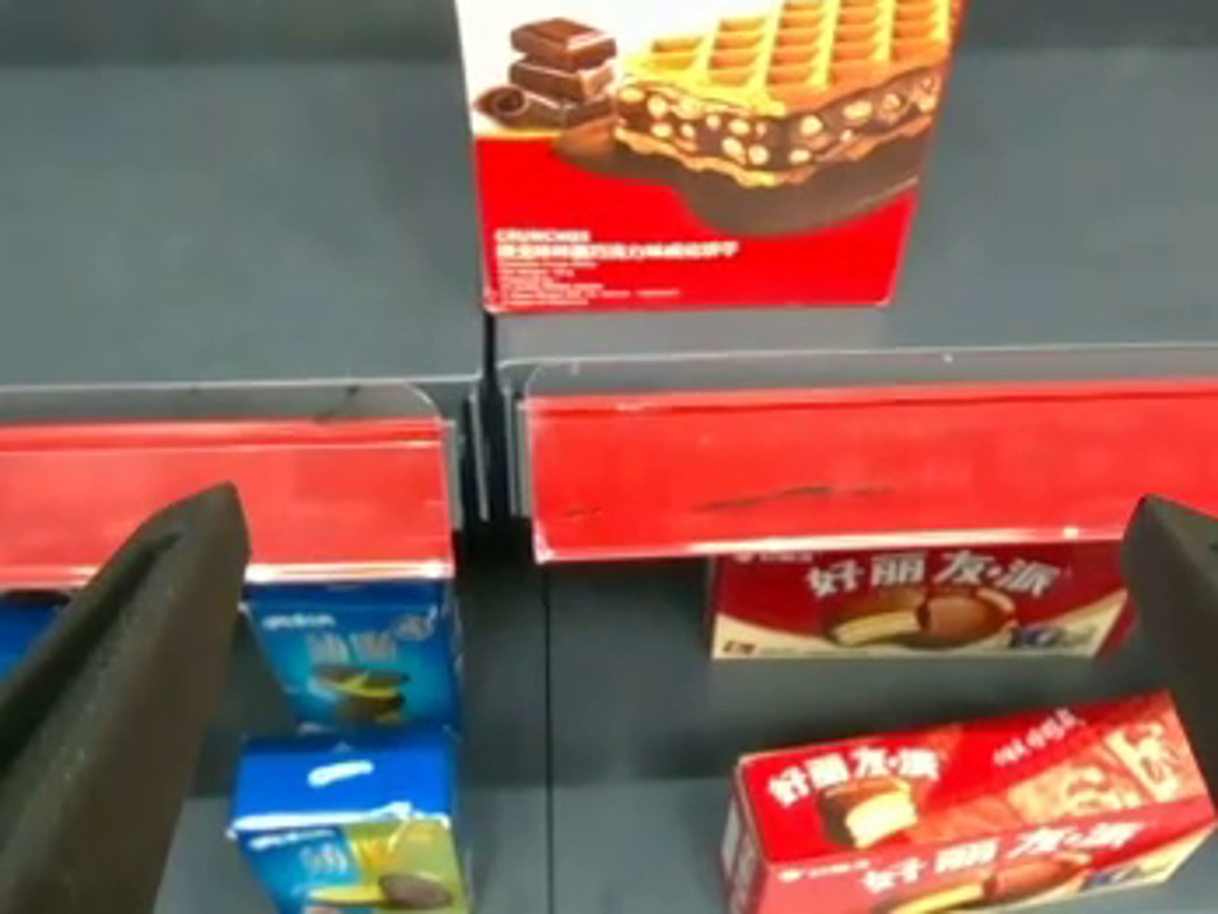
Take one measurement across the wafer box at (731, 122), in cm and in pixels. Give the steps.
Actual size ≈ 9.8 cm
Edge pixels: (474, 122), (932, 122)
Size in pixels = 932 − 474 = 458 px
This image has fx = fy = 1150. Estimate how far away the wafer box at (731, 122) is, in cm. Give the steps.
Distance from the camera = focal length × actual size ÷ size in pixels = 1150 × 9.8 ÷ 458 = 24.6 cm
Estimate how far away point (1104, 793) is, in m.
0.542
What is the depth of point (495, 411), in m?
0.283
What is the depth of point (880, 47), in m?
0.228
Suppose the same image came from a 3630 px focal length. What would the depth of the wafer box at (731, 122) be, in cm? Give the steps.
Distance from the camera = focal length × actual size ÷ size in pixels = 3630 × 9.8 ÷ 458 = 77.7 cm
